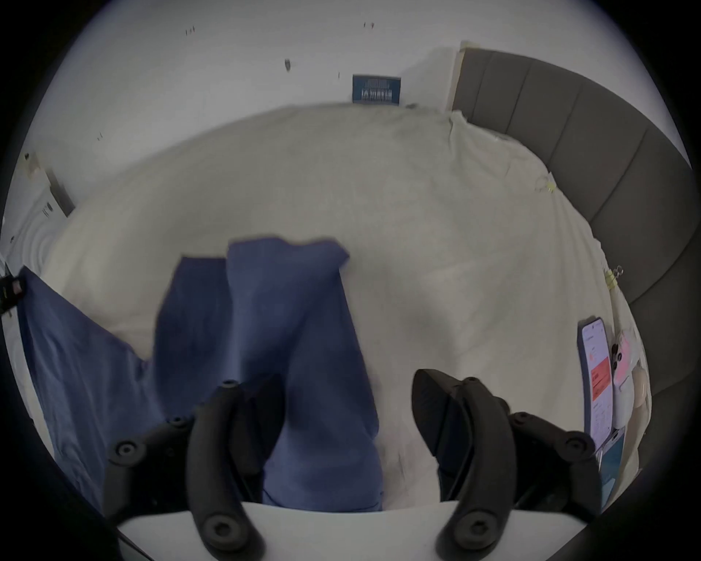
1. How far does the point at [304, 374] lie from the point of view of this shot? A rough figure will do.
It's roughly 117 millimetres from the lens.
2. What depth does the camera see the point at [418, 418] at? A rough figure will do.
Somewhere near 92 millimetres.
3. From this vantage point, how far off is the point at [246, 346]? A rough figure will do.
Estimated at 119 millimetres.
4. Is the camera more than 300 millimetres away from the point at [258, 297]?
no
5. Range to the point at [429, 282]? A rough figure will do.
Estimated at 150 millimetres.
